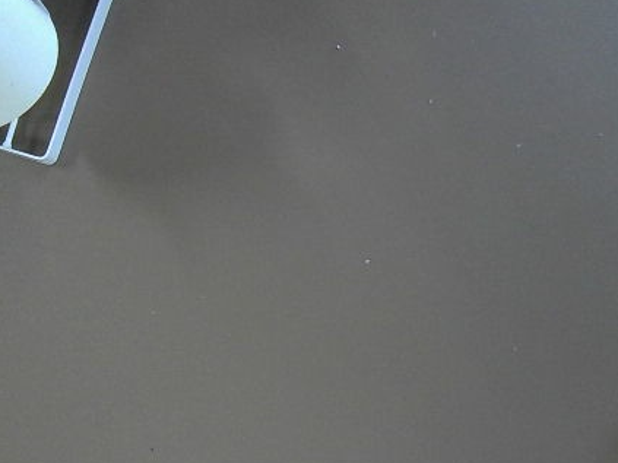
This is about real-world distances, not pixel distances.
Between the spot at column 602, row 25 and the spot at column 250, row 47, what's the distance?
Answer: 21.8 centimetres
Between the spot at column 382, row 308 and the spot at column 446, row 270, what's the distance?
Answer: 4.5 centimetres
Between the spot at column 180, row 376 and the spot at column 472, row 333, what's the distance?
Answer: 17.4 centimetres
